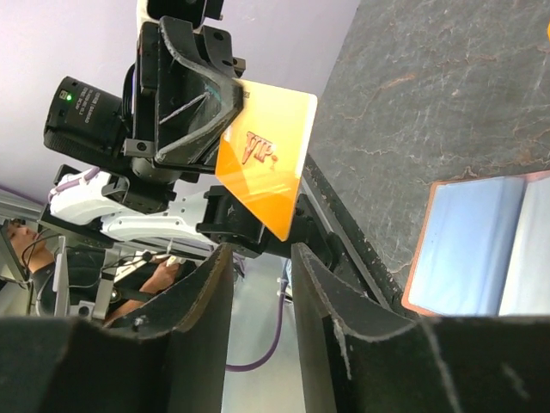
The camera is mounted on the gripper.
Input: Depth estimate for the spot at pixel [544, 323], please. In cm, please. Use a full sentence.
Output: The spot at pixel [544, 323] appears at a camera distance of 3.4 cm.
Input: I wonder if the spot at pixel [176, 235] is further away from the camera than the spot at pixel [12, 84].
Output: no
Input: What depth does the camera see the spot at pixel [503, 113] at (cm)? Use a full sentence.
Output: The spot at pixel [503, 113] has a depth from the camera of 26.4 cm.
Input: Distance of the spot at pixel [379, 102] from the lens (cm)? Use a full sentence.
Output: The spot at pixel [379, 102] has a depth from the camera of 45.2 cm.
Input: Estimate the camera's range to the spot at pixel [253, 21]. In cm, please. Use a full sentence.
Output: Looking through the camera, the spot at pixel [253, 21] is about 66.8 cm away.
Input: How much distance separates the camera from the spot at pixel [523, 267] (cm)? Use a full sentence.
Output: The spot at pixel [523, 267] has a depth from the camera of 20.9 cm.
